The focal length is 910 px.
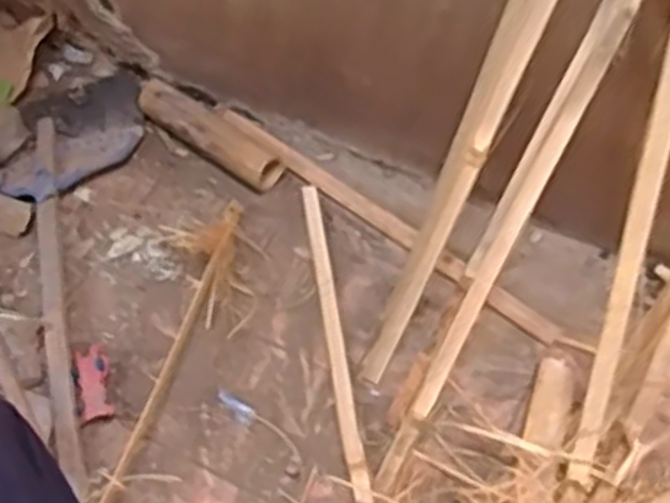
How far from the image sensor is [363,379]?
1.169 m

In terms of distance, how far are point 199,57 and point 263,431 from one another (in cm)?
58.7

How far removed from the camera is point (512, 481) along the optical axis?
1.049 m

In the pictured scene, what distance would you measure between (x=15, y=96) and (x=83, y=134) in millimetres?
138

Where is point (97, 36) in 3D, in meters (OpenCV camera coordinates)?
(-0.376, -0.337, 1.445)

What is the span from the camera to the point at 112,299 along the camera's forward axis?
1.218m

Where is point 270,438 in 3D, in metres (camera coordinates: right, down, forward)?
(-0.080, 0.233, 1.117)

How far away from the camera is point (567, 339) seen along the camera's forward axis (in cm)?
119.7

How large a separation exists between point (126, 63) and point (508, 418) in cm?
79.7

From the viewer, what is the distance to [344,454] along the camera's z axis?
1087mm

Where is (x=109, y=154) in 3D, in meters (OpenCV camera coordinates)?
(-0.341, -0.147, 1.362)

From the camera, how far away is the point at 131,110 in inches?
55.39

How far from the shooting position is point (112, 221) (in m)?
1.296

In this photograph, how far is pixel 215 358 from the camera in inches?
46.26

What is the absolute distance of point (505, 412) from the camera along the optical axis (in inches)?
44.91

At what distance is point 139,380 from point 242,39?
1.676 ft
